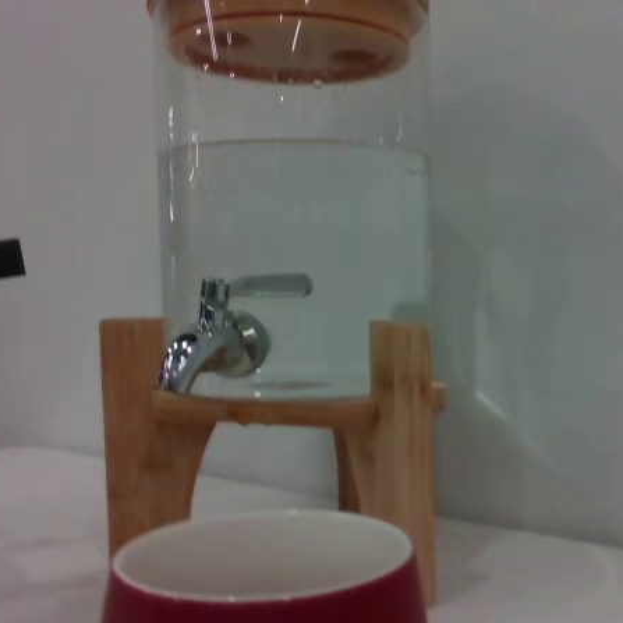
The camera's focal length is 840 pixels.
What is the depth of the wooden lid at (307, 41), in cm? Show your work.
True span ≈ 12.4 cm
Opposite edges: (169, 41), (409, 41)
Span in the image = 409 - 169 = 240 px
Depth = focal length * true span / span in the image = 840 * 12.4 / 240 = 43.4 cm
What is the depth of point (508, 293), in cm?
55.4
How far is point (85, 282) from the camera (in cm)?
80.4
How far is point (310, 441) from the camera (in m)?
0.668
